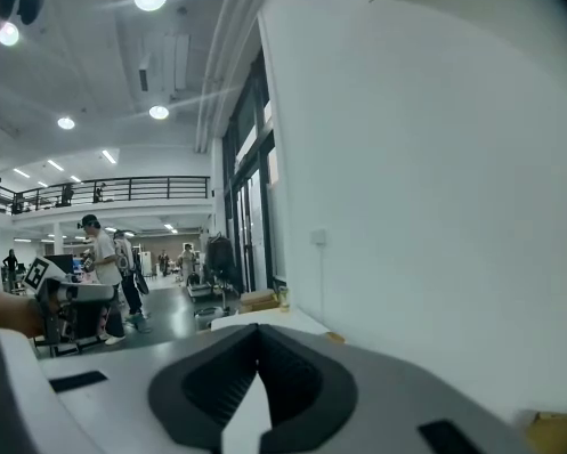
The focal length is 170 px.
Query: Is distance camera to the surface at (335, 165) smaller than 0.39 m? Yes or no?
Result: no
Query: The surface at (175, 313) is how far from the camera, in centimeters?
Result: 275.6
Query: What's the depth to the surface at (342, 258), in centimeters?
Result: 85.6
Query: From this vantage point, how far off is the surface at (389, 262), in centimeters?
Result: 63.9
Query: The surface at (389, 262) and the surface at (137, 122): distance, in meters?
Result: 6.579
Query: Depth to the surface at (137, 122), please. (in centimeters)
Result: 369.9
